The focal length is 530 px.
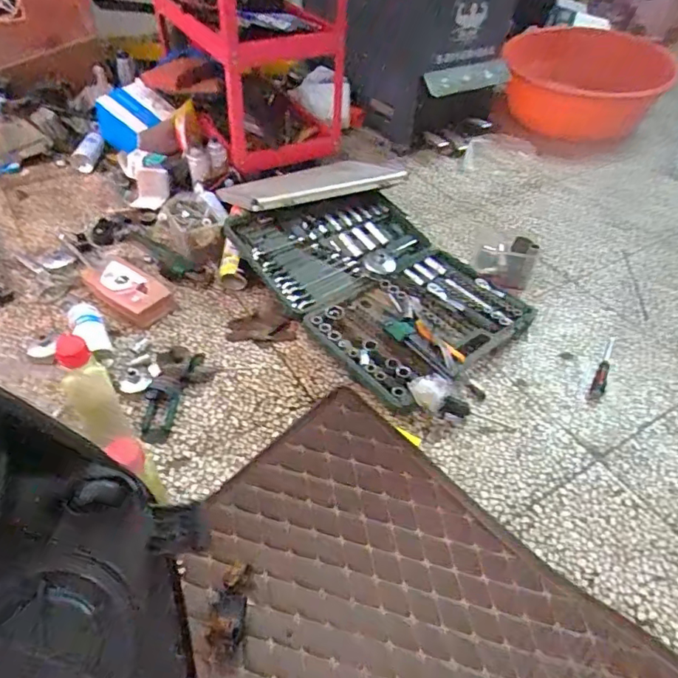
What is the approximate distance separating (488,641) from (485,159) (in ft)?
4.878

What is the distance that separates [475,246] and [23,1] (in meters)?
1.550

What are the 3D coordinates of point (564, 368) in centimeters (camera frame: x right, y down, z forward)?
(48.8, 6.5, 113.8)

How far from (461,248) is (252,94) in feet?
2.901

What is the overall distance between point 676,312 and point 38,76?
6.482 feet

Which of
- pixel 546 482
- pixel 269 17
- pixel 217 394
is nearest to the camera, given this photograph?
pixel 546 482

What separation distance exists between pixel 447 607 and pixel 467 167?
1394 mm

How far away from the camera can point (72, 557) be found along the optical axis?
311mm

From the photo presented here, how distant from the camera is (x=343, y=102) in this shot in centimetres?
178.7

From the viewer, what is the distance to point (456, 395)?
102.6 cm

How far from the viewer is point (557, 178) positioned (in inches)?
67.58

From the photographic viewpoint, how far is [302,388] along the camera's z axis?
108.0 centimetres

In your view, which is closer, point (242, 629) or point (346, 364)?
point (242, 629)

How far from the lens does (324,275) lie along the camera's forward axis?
1258 millimetres

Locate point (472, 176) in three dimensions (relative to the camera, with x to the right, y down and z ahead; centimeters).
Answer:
(43.7, -53.2, 172.5)

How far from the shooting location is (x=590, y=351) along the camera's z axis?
3.849 feet

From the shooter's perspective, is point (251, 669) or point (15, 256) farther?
point (15, 256)

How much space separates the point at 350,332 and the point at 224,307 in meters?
0.311

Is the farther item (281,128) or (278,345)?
(281,128)

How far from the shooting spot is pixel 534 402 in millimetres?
1074

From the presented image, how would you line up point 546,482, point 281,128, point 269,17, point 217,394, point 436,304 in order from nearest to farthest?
point 546,482 < point 217,394 < point 436,304 < point 269,17 < point 281,128

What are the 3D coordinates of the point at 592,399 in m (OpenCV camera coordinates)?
(0.522, 0.124, 1.082)

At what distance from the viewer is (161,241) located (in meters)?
1.348
